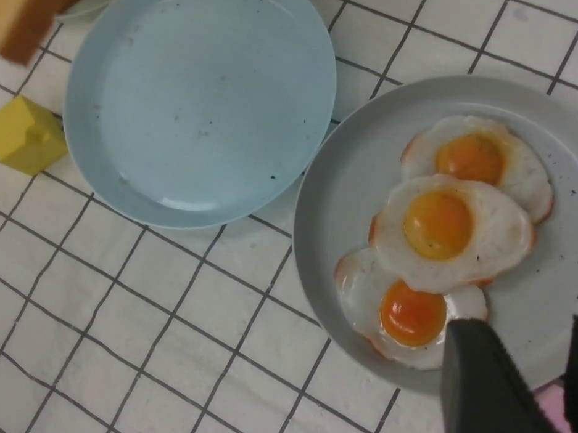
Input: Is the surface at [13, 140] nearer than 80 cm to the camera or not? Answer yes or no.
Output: Yes.
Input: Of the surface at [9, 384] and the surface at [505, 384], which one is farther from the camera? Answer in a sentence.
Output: I think the surface at [9, 384].
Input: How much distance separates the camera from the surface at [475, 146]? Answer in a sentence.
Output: The surface at [475, 146] sits about 32.6 cm away.
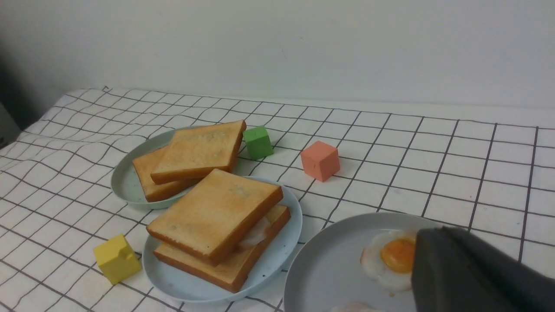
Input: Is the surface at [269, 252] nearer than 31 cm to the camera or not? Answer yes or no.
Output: No.
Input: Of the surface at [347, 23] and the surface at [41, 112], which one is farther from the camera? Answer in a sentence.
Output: I think the surface at [41, 112].
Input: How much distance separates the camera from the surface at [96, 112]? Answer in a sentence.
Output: The surface at [96, 112] sits about 85.6 cm away.
